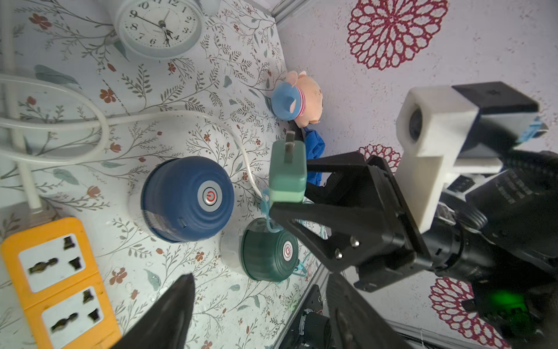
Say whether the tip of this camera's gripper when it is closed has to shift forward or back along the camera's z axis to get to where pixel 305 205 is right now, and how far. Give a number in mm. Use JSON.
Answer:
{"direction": "forward", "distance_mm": 45}

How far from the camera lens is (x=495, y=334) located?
0.508m

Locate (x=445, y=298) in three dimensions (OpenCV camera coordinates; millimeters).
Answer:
(513, 334, 552)

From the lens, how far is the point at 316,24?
1.937ft

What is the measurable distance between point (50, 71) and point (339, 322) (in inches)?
12.74

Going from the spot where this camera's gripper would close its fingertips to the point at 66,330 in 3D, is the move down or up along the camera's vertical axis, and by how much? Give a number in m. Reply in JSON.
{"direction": "down", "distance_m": 0.077}

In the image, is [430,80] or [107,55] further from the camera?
[430,80]

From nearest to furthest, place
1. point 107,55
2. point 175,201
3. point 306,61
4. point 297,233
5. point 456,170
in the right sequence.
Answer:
point 456,170, point 297,233, point 175,201, point 107,55, point 306,61

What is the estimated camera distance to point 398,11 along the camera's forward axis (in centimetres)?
47.9

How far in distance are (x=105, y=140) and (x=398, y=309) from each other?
2.861ft

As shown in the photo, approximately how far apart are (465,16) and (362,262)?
1.942ft

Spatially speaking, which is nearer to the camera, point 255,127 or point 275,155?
point 275,155

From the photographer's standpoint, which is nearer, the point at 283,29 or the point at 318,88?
the point at 318,88

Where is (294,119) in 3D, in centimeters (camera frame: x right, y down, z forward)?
(7.4, -12.7, 49.1)

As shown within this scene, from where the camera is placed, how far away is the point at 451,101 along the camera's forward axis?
10.6 cm

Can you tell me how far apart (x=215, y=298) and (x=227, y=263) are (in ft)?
0.162

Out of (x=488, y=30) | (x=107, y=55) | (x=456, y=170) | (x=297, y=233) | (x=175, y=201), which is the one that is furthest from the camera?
(x=488, y=30)

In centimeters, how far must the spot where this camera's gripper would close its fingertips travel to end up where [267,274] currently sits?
19.8

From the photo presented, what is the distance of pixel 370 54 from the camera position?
53.3cm

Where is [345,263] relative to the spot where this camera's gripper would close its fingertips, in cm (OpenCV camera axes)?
(5.6, 0.9, 4.2)

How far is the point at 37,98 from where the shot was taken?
0.631ft

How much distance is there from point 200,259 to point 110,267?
112mm

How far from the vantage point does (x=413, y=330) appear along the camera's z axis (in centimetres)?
60.6

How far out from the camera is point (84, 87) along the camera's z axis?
8.72 inches

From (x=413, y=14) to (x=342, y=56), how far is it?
170 mm

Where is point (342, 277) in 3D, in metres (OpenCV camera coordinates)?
(0.035, 0.044, 0.087)

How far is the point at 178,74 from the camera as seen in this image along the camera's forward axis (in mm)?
312
